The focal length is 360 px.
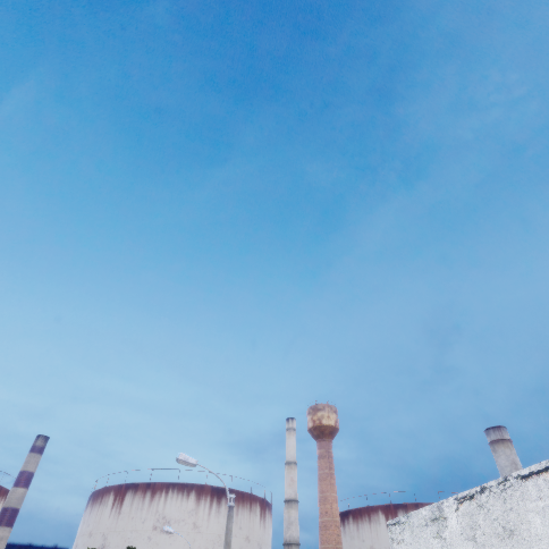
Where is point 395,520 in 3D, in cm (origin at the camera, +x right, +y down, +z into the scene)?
(431, 873, 1248)

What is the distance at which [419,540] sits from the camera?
11.1 meters

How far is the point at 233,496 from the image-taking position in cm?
1422

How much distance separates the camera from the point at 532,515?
25.5 feet

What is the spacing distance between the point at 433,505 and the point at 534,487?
12.7 ft

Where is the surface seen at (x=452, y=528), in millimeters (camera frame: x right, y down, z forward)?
(5038, 7193, 9913)

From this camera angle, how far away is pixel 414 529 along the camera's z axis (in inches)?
449

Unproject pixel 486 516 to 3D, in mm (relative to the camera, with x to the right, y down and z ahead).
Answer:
(5403, 6191, 8916)

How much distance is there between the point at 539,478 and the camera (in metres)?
7.79

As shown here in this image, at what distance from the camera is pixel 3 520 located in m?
79.1

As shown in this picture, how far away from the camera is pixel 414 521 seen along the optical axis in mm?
11492

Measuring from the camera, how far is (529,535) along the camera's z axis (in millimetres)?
7740

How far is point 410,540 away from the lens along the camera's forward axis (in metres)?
11.5
